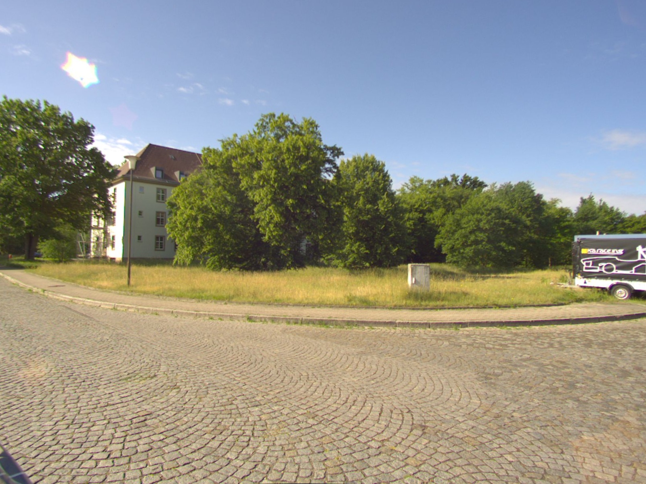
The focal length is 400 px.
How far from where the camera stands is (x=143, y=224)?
56.7m

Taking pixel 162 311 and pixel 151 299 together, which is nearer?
pixel 162 311

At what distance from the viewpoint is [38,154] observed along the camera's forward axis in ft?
135

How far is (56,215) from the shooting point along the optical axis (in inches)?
1986

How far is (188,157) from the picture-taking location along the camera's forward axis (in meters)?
69.9

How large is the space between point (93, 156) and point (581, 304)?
4871 centimetres

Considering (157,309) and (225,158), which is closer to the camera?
(157,309)

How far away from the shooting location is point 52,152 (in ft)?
141

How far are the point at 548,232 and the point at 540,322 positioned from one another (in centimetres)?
5786

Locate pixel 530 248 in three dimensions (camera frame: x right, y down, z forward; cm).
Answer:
(2758, 82, 5505)

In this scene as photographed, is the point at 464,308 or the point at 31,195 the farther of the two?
the point at 31,195

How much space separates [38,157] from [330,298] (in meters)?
40.1

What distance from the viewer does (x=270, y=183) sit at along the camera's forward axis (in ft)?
82.7

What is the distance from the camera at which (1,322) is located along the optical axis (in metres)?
8.69

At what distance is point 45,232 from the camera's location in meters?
44.2

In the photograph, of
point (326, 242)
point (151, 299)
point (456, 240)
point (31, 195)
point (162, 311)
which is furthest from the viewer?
point (456, 240)

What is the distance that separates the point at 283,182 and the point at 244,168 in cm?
304

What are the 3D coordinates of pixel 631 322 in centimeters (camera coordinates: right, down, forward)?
(832, 211, 1134)

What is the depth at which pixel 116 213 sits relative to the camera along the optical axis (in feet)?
188

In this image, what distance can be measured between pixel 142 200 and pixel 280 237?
39.6m

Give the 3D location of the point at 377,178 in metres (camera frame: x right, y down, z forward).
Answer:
(5.55, -6.41, 41.83)

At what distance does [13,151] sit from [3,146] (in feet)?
12.5

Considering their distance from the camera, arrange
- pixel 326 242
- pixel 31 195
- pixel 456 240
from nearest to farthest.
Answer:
pixel 326 242
pixel 31 195
pixel 456 240
